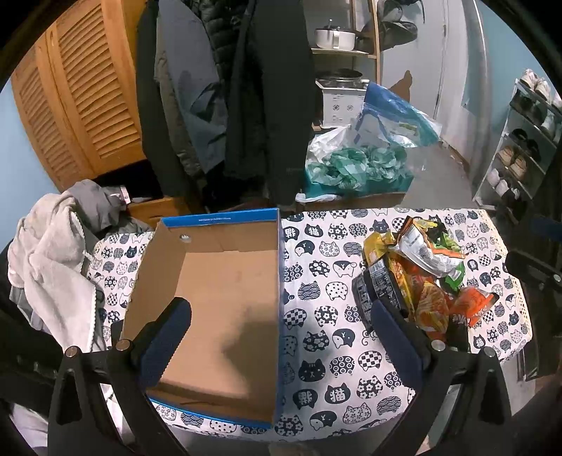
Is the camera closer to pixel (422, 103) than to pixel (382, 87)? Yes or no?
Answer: No
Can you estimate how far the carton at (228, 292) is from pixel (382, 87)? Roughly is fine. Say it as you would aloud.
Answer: Fifty-seven centimetres
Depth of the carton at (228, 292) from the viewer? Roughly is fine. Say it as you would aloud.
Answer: Thirty-eight centimetres
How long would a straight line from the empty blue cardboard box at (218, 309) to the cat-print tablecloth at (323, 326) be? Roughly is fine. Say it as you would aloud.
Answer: Nineteen centimetres
